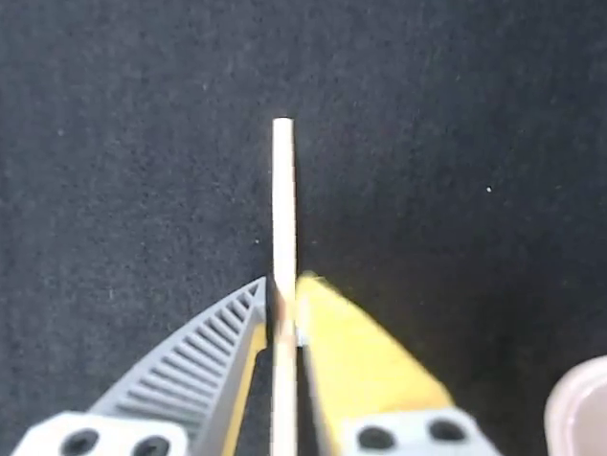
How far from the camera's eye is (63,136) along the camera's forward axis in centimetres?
11.3

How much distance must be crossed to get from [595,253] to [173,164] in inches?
4.67

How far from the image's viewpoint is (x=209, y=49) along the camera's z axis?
11.0 cm

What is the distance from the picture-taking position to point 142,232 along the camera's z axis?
0.12 metres

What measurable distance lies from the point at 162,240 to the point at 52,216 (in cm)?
3.0

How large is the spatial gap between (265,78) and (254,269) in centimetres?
5.1

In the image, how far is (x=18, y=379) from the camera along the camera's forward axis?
0.13 metres

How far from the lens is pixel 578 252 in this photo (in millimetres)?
124

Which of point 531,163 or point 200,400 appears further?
point 531,163

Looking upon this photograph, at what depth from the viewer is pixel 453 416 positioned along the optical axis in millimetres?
79

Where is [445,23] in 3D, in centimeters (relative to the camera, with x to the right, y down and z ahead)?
(3.6, -5.2, 11.1)

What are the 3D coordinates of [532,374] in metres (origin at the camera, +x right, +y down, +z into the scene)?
(0.067, 0.042, 0.130)

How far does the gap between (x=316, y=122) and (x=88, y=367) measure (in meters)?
0.10

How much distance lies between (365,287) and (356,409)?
1.81 inches

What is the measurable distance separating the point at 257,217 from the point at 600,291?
0.326 ft

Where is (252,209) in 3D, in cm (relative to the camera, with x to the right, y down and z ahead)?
(-1.4, -0.5, 11.8)

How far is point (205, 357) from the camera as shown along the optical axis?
96 mm

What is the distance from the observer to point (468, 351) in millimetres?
128

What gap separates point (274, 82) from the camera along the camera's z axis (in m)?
0.11

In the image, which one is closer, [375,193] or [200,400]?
[200,400]
